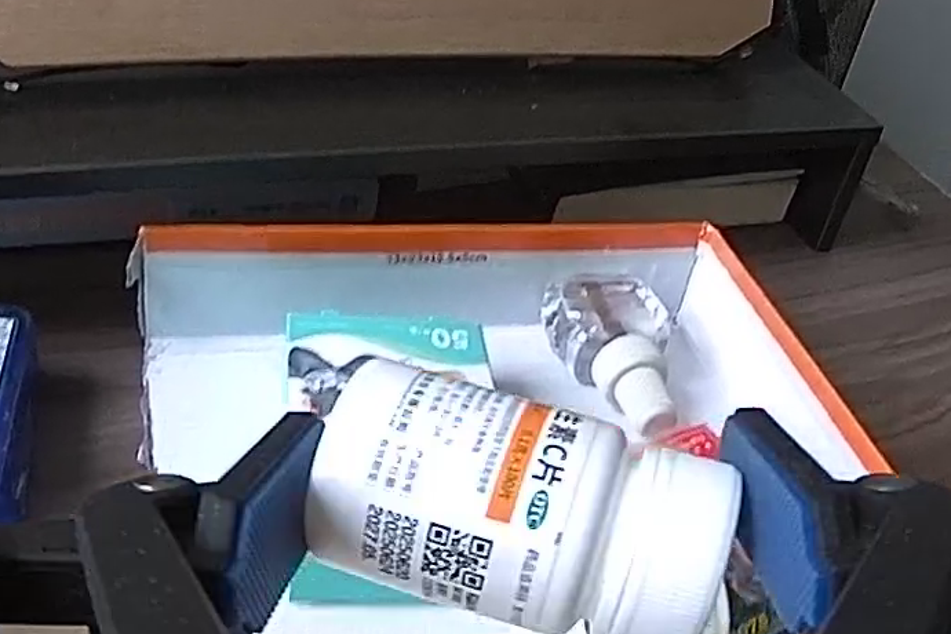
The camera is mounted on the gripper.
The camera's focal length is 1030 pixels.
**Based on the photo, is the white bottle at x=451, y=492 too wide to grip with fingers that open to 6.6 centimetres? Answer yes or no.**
No

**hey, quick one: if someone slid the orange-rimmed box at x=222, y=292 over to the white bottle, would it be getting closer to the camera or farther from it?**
Closer

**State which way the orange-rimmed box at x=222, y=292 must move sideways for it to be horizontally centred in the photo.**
Right

